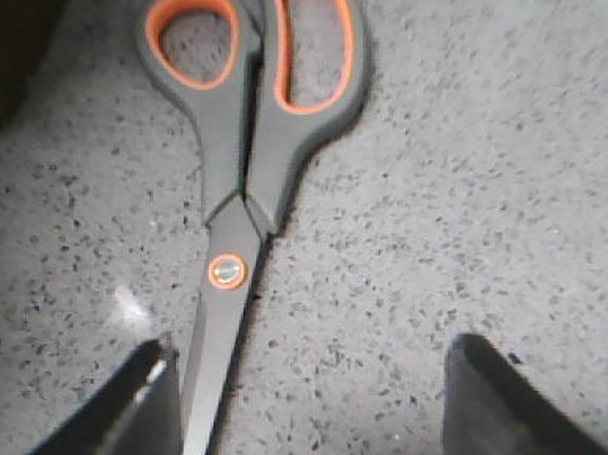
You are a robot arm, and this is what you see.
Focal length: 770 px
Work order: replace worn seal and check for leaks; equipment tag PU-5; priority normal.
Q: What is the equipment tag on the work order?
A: PU-5
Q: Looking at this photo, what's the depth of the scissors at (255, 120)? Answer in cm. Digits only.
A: 24.4
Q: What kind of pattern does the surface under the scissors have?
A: Small dark speckles
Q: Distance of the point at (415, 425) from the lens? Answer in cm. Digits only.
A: 20.7
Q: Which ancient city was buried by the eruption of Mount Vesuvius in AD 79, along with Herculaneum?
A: Pompeii
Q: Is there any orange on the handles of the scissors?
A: Yes, inside the finger loops
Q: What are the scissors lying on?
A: They are lying on a flat, light grey surface with dark flecks.
